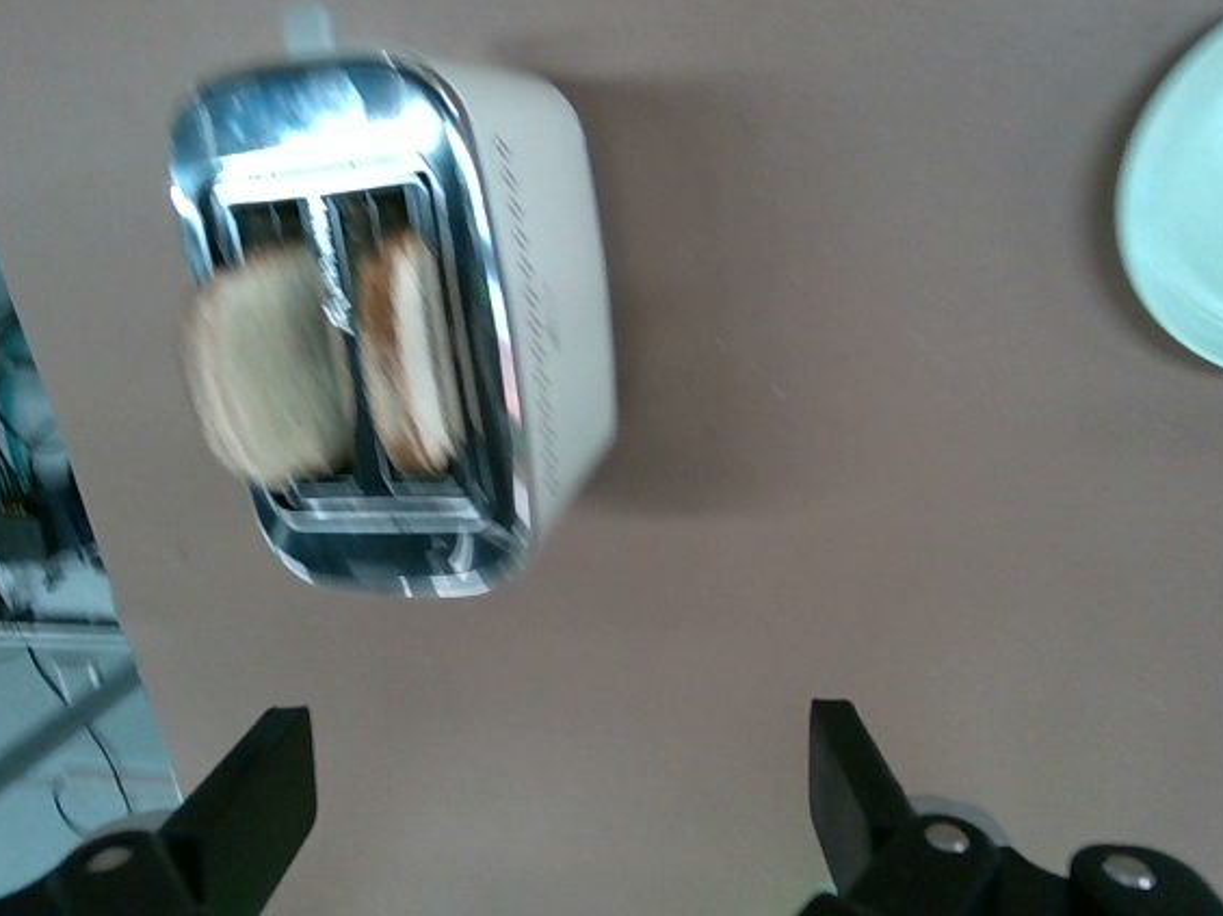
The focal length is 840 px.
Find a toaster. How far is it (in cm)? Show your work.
Location: (325, 152)
Edge pixels: (364, 56), (437, 596)
Size in pixels = sqrt((437 - 364)**2 + (596 - 56)**2) = 545 px
Physical size ~ 24.4 cm
Depth = focal length * physical size / size in pixels = 840 * 24.4 / 545 = 37.6 cm
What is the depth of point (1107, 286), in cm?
46.1
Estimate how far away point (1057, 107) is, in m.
0.440
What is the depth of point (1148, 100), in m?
0.429
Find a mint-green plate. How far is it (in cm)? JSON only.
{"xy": [1211, 185], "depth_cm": 43.1}
